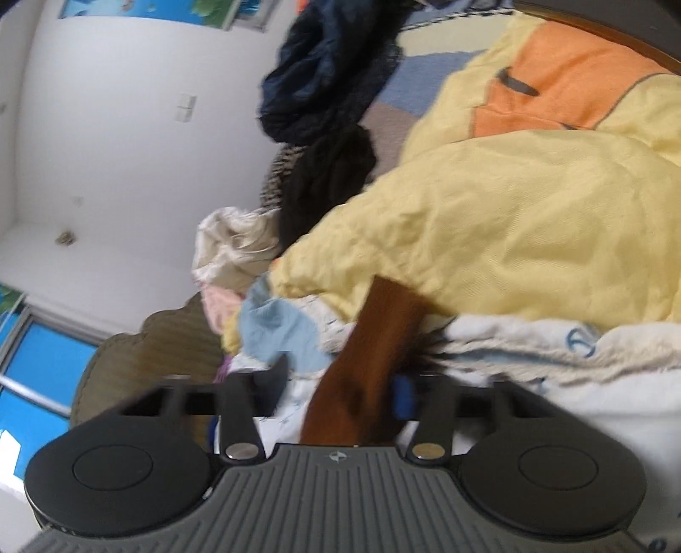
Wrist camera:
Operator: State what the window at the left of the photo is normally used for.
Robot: It is normally used to let daylight and fresh air into the room.
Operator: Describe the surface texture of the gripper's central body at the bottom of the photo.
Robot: It is covered in parallel raised ridges.
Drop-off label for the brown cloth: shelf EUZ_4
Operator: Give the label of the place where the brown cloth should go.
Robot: Shelf EUZ_4
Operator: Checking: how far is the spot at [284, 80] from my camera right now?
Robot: Around 0.52 metres
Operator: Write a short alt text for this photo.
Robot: A tilted view from above a black gripper shows a brown cloth and piles of clothes and bedding in a white-walled room.
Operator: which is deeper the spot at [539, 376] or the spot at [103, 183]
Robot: The spot at [103, 183]
